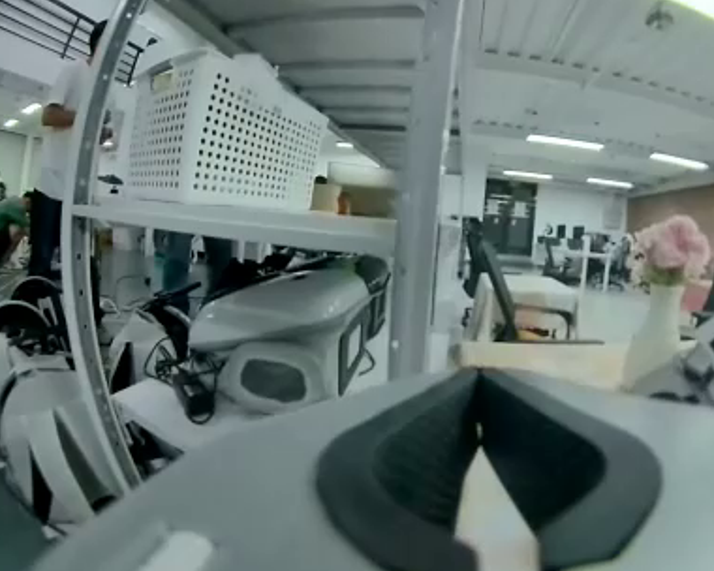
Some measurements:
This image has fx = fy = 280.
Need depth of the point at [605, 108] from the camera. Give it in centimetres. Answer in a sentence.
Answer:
I'd say 217.2 centimetres.
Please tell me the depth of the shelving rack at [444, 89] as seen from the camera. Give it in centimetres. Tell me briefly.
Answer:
Somewhere near 18.1 centimetres.
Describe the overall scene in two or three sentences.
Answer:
This is a bright indoor workspace seen past a dark gripper at the bottom of the view. A grey metal rack on the left holds a white perforated basket and some grey equipment, and people are behind it. On the right are pink flowers in a pale vase, with desks and chairs further back under ceiling lights.
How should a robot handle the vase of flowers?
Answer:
Grip the vase gently and keep it upright.
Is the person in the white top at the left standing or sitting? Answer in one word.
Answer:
Standing
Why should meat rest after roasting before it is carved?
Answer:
So it keeps more of its juices.
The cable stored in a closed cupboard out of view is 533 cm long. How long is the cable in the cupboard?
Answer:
The cable in the cupboard is 533 cm long.
